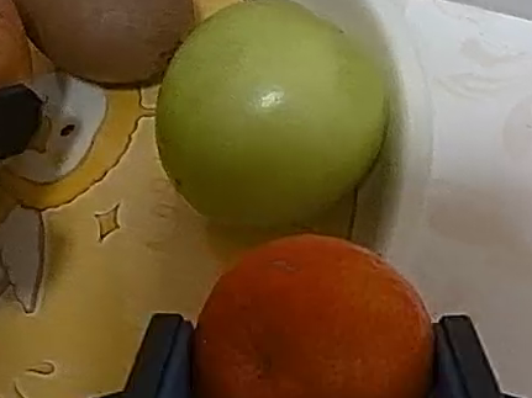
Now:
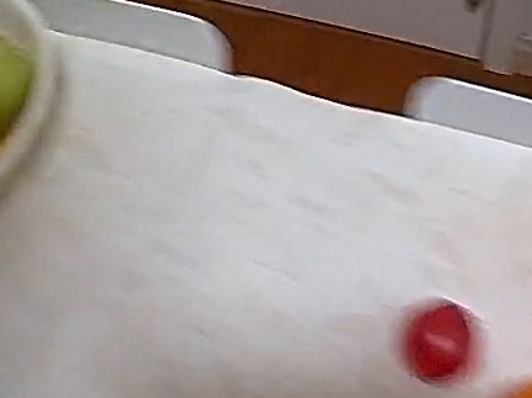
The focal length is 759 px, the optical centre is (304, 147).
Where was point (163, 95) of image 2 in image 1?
out of view
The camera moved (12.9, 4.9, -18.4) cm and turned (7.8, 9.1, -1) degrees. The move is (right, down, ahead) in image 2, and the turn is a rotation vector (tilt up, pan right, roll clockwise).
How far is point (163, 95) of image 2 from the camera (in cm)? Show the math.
Same point in image 1: out of view, so can't triangulate
Depth ≈ 40.1 cm
